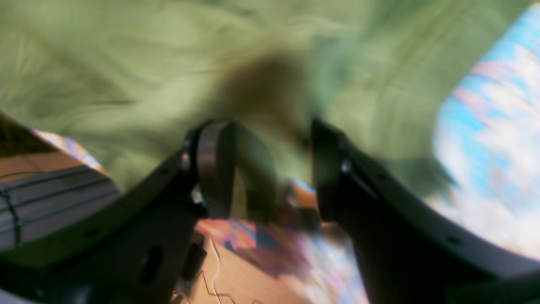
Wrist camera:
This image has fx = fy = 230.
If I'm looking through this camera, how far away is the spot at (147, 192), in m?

About 0.071 m.

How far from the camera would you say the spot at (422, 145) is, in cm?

About 12.2 cm.

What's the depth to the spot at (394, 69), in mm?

About 107 mm.

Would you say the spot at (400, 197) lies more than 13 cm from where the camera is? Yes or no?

No.

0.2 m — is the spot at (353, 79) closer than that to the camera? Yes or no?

Yes.

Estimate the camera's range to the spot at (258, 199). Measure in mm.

About 150 mm.

